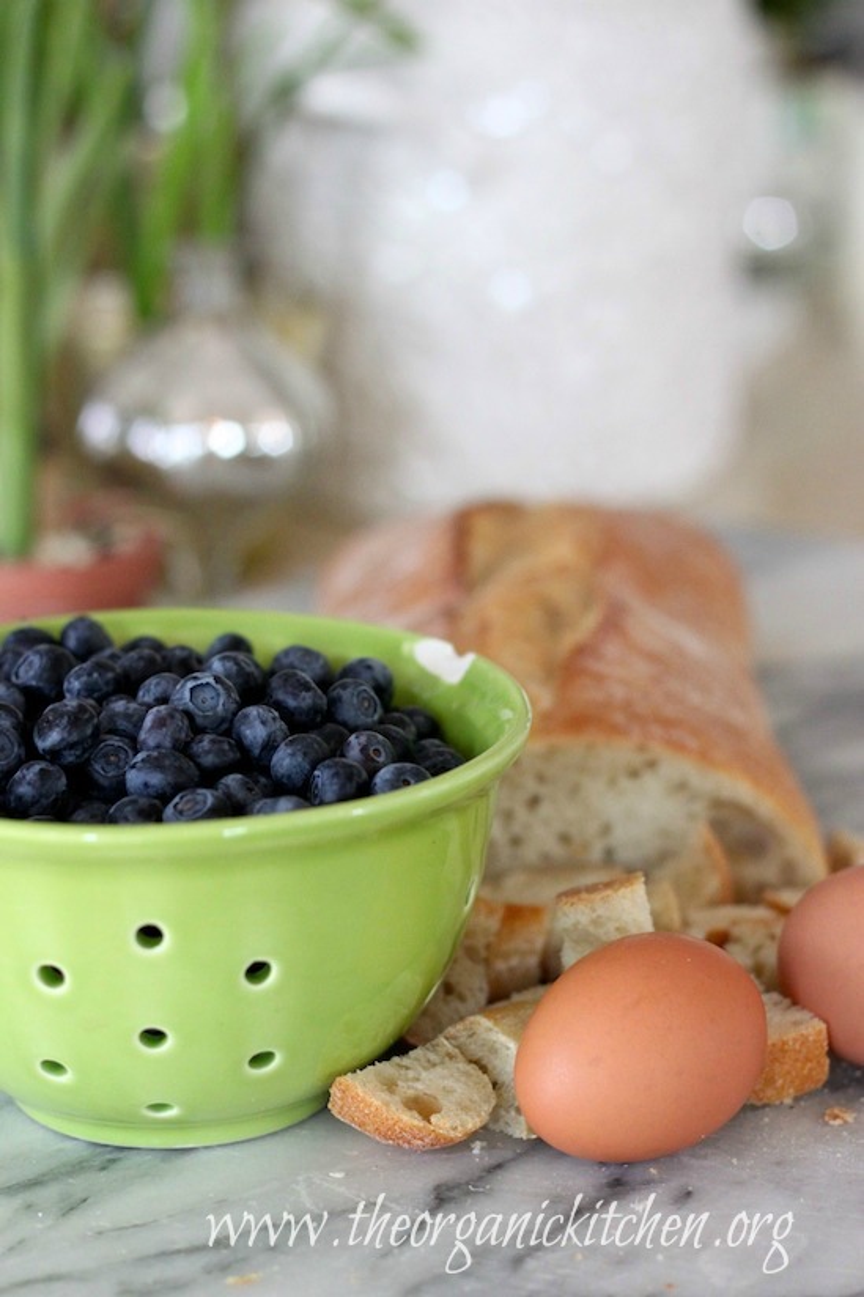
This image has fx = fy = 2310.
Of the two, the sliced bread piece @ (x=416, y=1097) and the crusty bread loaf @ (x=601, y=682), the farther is the crusty bread loaf.
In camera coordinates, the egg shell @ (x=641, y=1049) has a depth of 19.3 in.
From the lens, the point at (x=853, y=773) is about 29.9 in away.
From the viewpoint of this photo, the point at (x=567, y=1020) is 19.7 in away.
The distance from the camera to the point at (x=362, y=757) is 20.2 in.
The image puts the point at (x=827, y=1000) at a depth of 21.5 in.
